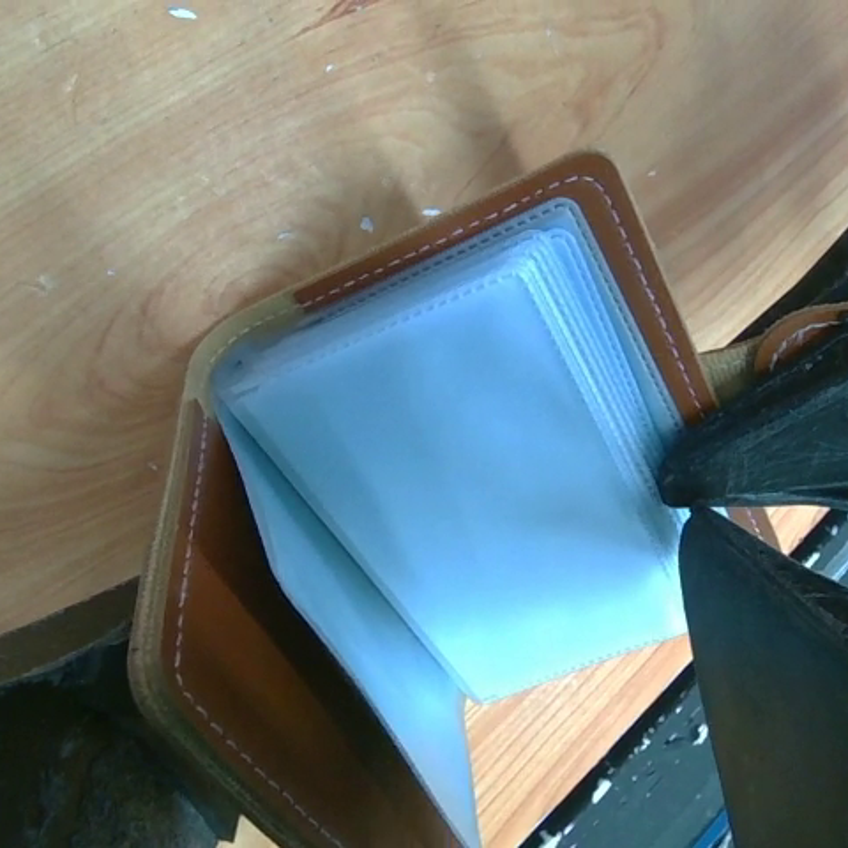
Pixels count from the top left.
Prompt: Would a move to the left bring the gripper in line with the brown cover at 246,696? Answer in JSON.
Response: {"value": true}

